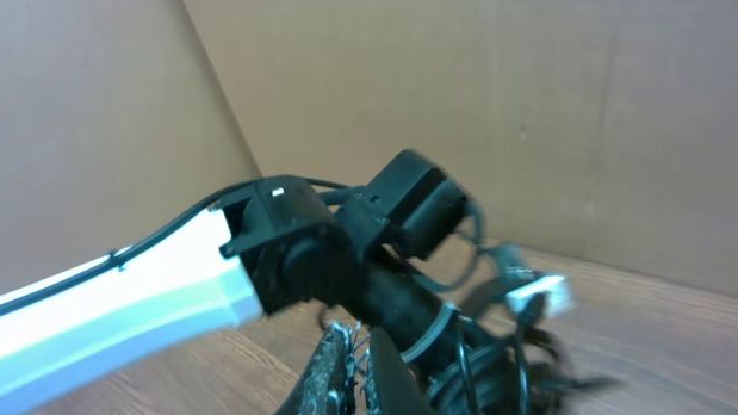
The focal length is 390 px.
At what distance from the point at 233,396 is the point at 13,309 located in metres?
0.47

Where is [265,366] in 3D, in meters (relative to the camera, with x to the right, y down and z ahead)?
(-0.169, 0.260, 0.630)

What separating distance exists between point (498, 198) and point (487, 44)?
258mm

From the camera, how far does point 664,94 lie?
0.43m

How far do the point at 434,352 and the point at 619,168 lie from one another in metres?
0.40

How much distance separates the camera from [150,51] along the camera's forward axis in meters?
0.84

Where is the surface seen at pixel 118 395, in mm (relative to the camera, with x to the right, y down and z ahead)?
(-430, 322, 656)

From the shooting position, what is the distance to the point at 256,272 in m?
0.23

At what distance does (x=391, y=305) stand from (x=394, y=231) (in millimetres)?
54

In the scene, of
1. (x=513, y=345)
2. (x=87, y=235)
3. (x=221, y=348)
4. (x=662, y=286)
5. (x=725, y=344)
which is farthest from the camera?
(x=87, y=235)

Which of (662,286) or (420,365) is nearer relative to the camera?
(420,365)

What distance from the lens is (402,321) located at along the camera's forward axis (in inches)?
11.05

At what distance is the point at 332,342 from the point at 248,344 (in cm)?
66.1

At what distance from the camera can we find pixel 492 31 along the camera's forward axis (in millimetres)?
499

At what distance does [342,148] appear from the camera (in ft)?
2.67

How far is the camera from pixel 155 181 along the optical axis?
924 millimetres

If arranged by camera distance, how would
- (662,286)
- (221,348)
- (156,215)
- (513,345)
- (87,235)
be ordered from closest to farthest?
(513,345) < (662,286) < (221,348) < (87,235) < (156,215)

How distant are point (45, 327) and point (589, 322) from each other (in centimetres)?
61.0

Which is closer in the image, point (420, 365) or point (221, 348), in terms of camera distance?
point (420, 365)

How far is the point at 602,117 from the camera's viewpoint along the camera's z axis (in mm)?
487

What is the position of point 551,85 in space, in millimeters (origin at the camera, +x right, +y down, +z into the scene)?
(237, -158, 499)

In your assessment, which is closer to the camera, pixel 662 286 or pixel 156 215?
pixel 662 286

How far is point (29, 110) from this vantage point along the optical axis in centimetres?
70.7
